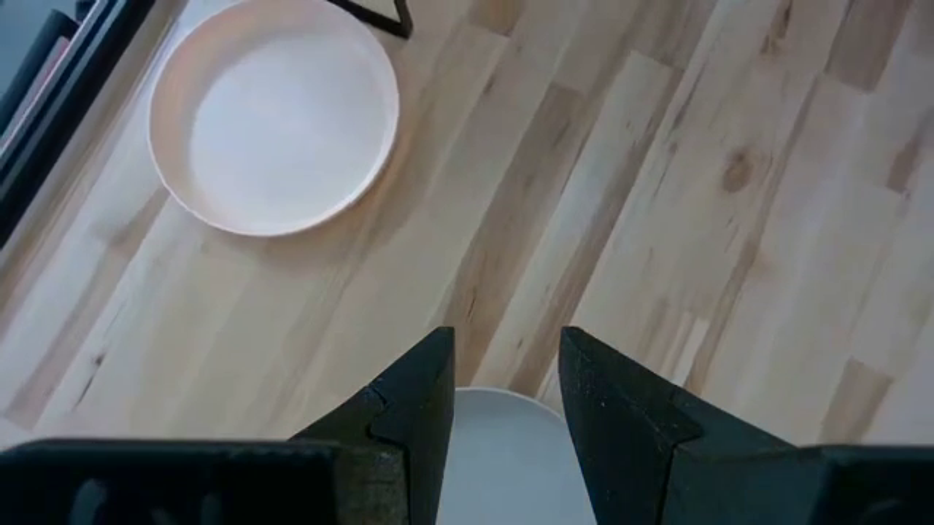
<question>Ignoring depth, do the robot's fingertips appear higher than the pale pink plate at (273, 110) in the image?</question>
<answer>no</answer>
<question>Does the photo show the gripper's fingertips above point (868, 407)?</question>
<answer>yes</answer>
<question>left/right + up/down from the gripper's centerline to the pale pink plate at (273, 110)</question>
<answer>16.3 centimetres to the left and 4.5 centimetres up</answer>
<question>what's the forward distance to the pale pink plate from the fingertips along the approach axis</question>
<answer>~28.6 centimetres</answer>
